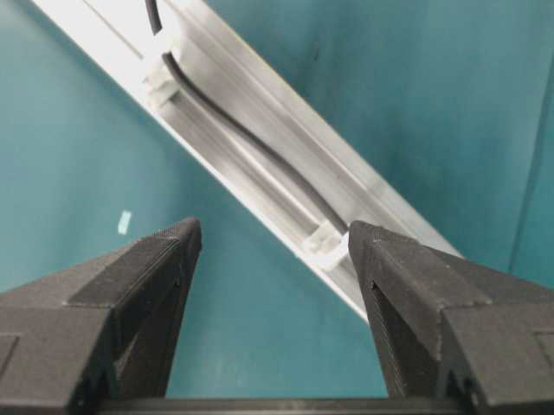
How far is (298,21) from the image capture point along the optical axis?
0.316 metres

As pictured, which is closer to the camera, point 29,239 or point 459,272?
point 459,272

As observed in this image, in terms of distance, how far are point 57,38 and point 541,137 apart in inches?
10.99

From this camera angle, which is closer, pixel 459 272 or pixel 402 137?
pixel 459 272

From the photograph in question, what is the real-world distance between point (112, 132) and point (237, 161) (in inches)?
2.89

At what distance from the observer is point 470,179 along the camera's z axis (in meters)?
0.325

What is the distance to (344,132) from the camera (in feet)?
1.047

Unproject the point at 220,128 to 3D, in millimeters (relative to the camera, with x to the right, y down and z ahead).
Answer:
(-28, -46, 294)

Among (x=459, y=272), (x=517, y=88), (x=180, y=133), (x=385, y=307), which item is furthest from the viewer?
(x=517, y=88)

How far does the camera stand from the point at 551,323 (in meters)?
0.080

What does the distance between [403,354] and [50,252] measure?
23.8 cm

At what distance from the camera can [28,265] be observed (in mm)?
306

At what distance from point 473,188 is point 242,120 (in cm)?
14.0

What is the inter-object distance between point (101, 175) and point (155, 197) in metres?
0.031

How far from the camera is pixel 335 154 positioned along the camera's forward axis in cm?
29.4

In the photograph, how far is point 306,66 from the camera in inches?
12.46

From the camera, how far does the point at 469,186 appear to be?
0.325 m

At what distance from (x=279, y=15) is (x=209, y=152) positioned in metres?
0.091

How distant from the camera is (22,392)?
66mm

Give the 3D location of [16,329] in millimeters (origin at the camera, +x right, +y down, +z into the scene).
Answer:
(-35, 16, 77)

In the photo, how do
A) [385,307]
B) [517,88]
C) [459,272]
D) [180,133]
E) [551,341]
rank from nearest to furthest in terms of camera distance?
[551,341]
[459,272]
[385,307]
[180,133]
[517,88]

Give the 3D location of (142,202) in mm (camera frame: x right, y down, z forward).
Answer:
(-72, -7, 310)

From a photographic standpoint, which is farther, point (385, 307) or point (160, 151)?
point (160, 151)
